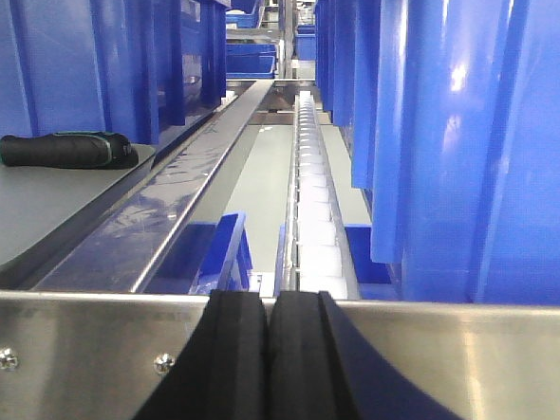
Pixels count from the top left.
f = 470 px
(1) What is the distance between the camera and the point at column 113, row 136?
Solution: 37.4 cm
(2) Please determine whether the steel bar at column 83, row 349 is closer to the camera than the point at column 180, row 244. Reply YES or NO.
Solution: YES
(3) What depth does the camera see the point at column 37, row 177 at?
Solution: 35.1 cm
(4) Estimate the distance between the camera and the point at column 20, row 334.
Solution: 14.2 cm
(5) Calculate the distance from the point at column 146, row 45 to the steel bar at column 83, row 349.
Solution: 32.6 cm
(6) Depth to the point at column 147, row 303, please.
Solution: 14.7 cm
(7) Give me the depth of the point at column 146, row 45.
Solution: 40.4 cm
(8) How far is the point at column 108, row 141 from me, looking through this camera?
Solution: 37.0 cm
